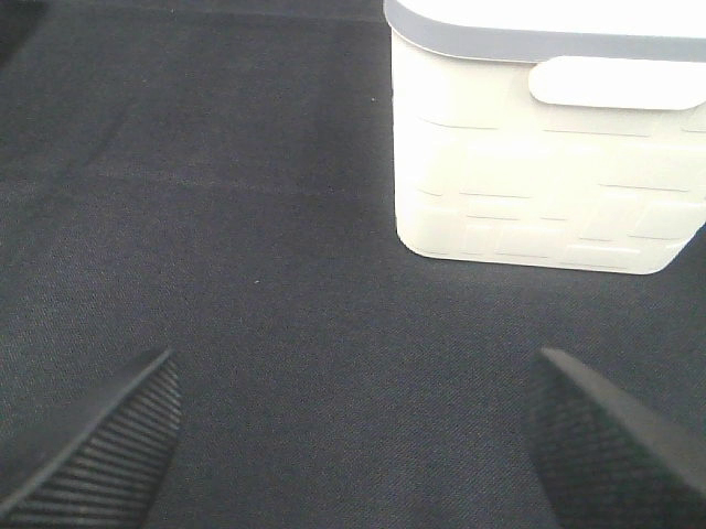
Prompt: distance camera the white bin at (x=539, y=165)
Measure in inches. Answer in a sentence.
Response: From where the picture was taken, the white bin at (x=539, y=165) is about 11 in away.

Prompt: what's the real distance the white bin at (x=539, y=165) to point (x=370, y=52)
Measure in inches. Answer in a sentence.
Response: The distance of the white bin at (x=539, y=165) from point (x=370, y=52) is about 12 in.

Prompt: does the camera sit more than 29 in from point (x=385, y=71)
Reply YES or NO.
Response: NO.

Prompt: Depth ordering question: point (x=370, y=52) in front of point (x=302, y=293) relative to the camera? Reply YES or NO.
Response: NO.

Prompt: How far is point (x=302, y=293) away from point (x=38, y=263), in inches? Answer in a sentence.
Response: Measured point to point, point (x=302, y=293) and point (x=38, y=263) are 7 in apart.

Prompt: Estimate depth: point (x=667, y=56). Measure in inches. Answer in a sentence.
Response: Relative to the camera, point (x=667, y=56) sits at a depth of 8 in.

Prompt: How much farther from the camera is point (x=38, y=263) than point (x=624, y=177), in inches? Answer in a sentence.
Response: Point (x=38, y=263) is more remote from the camera than point (x=624, y=177) by 4 in.

